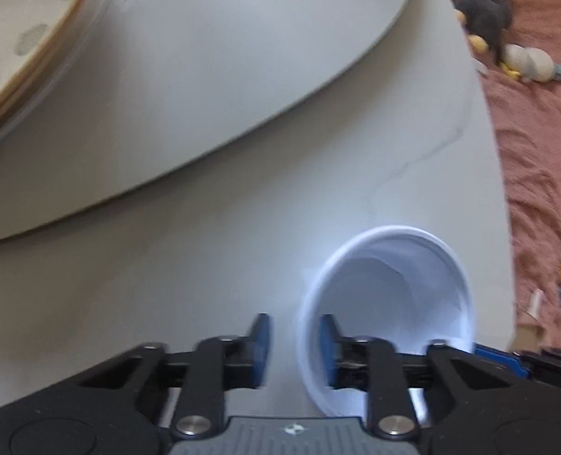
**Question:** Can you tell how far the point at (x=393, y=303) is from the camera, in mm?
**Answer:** 202

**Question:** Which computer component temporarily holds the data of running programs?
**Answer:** Random-access memory (RAM).

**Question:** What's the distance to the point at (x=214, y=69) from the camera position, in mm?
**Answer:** 181

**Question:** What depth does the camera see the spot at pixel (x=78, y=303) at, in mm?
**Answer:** 164

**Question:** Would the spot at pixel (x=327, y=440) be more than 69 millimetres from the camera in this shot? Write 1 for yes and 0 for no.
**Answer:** 0

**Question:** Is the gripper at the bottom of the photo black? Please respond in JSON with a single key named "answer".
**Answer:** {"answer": "yes"}

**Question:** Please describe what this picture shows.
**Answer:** A black gripper is positioned around the rim of a white, round, open container on a pale tabletop, with a raised curved surface at the upper left and a pinkish textured surface with some small items at the right.

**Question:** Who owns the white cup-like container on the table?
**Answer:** The photo cannot tell.

